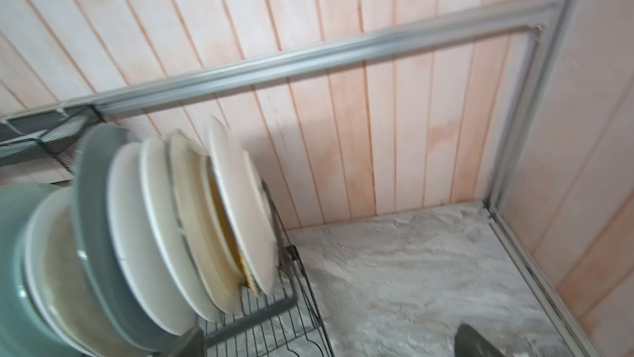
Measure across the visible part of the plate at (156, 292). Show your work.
Physical span ≈ 14.9 cm
Edges: (114, 156), (170, 333)
Span in pixels = √((170 − 114)² + (333 − 156)²) = 186 px
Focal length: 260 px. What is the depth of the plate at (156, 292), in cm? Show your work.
Distance from the camera = focal length × physical span ÷ span in pixels = 260 × 14.9 ÷ 186 = 20.8 cm
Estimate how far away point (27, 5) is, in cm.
38.7
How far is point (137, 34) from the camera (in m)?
0.42
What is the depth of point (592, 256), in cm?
40.8
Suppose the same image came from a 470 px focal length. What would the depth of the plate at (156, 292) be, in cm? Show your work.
Distance from the camera = focal length × physical span ÷ span in pixels = 470 × 14.9 ÷ 186 = 37.7 cm
